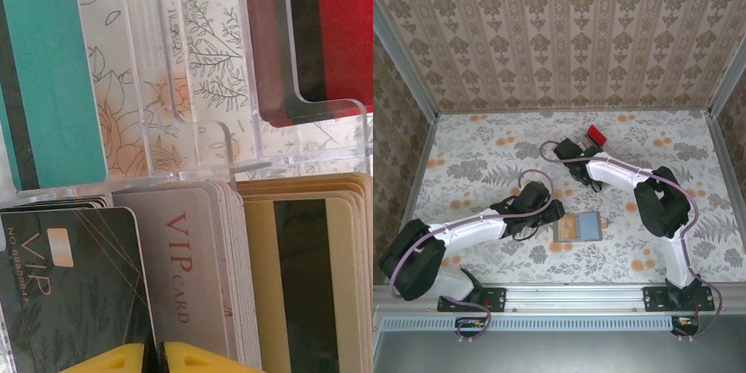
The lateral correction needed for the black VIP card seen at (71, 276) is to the left.
